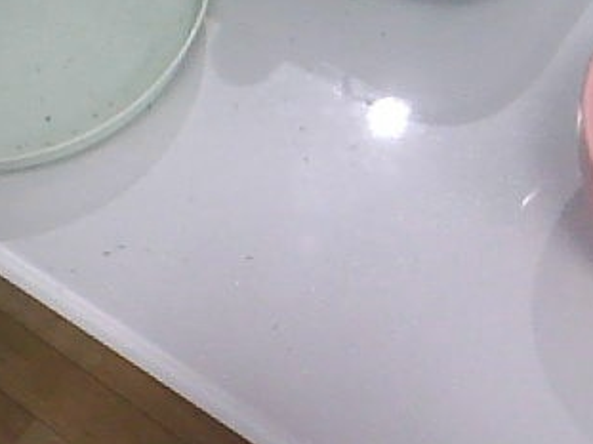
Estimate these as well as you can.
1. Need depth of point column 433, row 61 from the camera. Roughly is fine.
~41 centimetres
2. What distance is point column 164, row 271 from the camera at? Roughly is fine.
~36 centimetres
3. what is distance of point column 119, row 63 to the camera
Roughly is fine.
~40 centimetres
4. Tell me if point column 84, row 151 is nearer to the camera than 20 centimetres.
no
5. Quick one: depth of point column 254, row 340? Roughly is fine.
~35 centimetres
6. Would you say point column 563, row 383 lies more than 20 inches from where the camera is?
no
